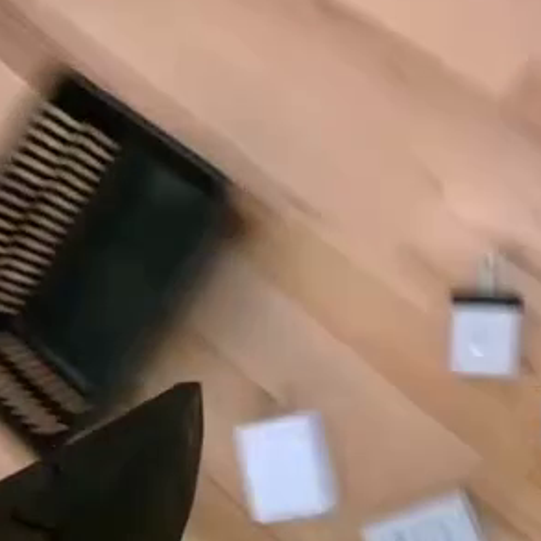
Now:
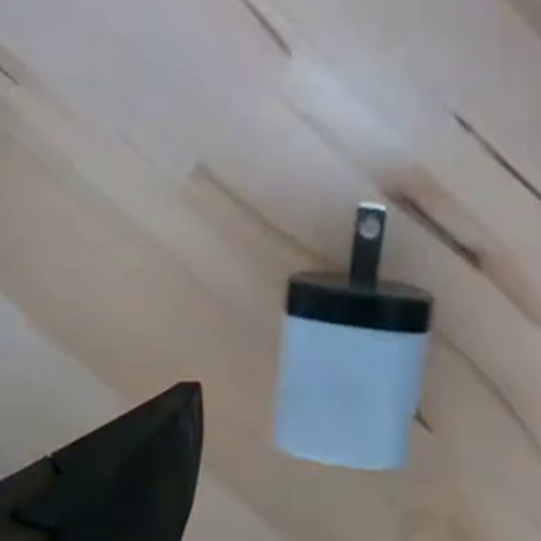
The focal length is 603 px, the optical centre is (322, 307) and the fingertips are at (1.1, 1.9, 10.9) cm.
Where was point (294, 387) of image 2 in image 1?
[456, 340]
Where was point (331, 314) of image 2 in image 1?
[470, 302]
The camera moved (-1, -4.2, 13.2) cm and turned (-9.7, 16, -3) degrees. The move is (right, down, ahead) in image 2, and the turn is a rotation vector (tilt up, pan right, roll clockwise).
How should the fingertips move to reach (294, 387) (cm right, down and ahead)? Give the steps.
Match in image 1: (456, 340)
Lens distortion: small
Without the rotation = (456, 340) rotated by (9.7, -16, 3) degrees = (286, 240)
Shift in y = 240 - 387 = -147 px
Pixels from centre = 240 - 307 = -67 px
Depth = (focal length * move down - pixels from centre * move ahead) / shift = (603 * (-4.2) - (-67) * 13.2) / (-147) = (-2532.6 - (-884.4)) / (-147) = -1648.2 / (-147) = 11.2 cm
Right of the camera = (x - centre x) * depth / focal length = (294 - 322) * 11.2 / 603 = -0.5 cm
Down from the camera = (y - centre y) * depth / focal length = (387 - 307) * 11.2 / 603 = 1.5 cm
From the fingertips = (right, down, depth) - fingertips = (-0.5, 1.5, 11.2) - (1.1, 1.9, 10.9) = (-1.6, -0.4, 0.3) cm
Between the fingers? yes
